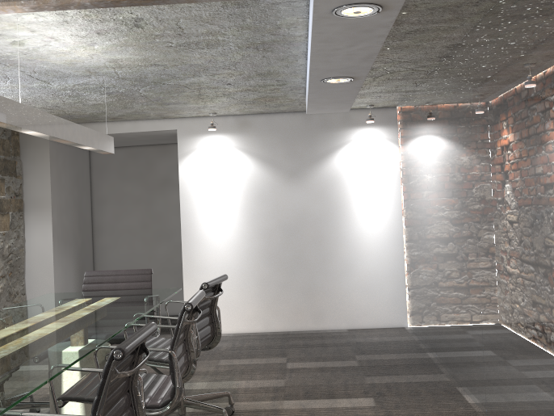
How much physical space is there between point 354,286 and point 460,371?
240 cm

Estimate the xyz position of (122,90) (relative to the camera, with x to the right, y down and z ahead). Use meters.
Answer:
(-1.16, -0.89, 5.35)

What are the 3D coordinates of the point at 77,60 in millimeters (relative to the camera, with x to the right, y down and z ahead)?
(-1195, -884, 4243)

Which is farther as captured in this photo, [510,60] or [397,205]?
[397,205]

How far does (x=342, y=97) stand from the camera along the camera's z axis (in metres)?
5.30

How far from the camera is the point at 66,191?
7.60 metres

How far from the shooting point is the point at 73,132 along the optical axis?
12.9ft

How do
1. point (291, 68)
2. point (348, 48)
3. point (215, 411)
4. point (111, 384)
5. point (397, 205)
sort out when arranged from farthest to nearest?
point (397, 205), point (291, 68), point (215, 411), point (348, 48), point (111, 384)

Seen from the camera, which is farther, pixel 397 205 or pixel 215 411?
pixel 397 205

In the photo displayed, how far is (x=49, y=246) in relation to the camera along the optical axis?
7.13 meters

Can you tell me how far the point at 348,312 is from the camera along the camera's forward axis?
7.03 metres

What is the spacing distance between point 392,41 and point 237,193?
126 inches

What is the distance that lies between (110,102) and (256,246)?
206cm

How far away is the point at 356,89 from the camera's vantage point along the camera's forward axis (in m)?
4.96

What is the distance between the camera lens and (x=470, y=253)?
424 centimetres

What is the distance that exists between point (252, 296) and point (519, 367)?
394 centimetres

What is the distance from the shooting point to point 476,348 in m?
4.22

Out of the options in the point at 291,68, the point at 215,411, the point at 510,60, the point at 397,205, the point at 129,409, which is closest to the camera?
the point at 129,409

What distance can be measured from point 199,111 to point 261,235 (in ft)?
4.43

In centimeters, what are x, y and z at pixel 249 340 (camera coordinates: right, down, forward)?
(-26, 122, 666)

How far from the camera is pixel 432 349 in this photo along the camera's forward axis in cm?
569

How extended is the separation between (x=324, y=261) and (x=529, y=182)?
13.3ft
